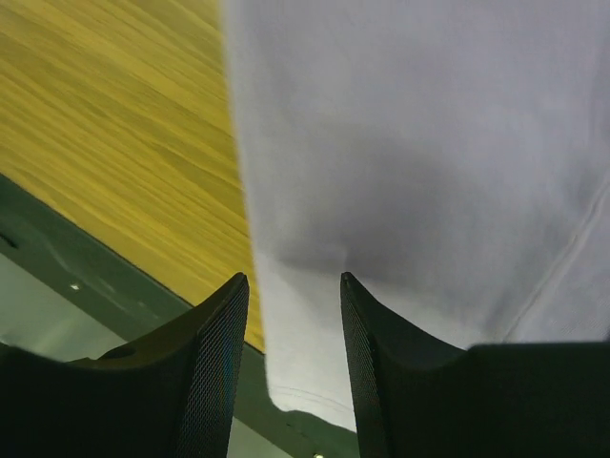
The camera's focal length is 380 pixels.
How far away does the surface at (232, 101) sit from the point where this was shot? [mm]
135 millimeters
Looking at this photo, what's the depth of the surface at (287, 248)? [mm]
168 millimeters
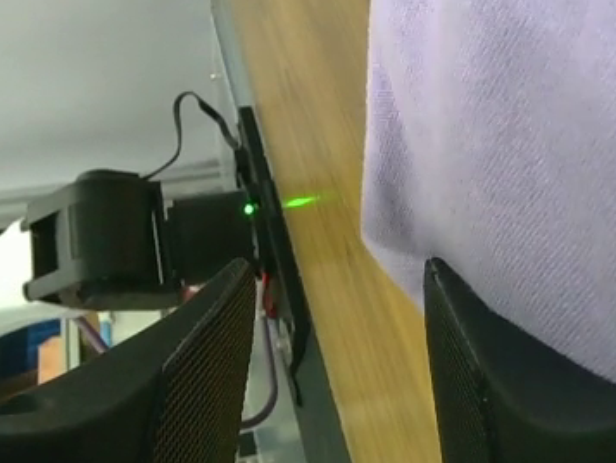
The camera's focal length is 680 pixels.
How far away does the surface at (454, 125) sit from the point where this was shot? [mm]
129 millimeters
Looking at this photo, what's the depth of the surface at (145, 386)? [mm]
84 millimeters
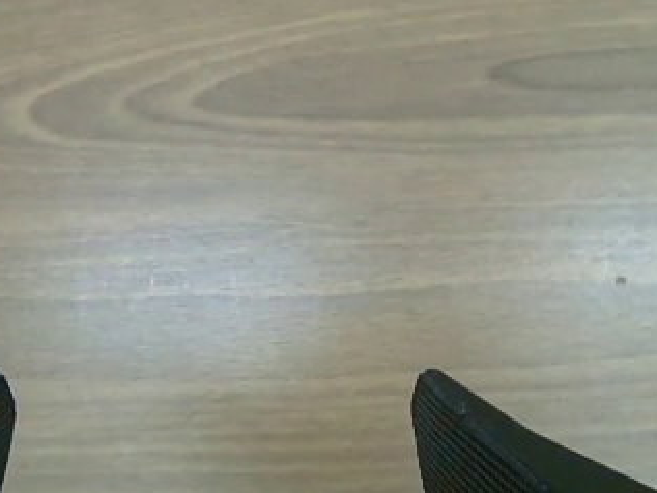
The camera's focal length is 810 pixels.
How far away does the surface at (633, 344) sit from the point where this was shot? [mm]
259 millimeters
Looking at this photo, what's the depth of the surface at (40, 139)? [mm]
267 millimeters
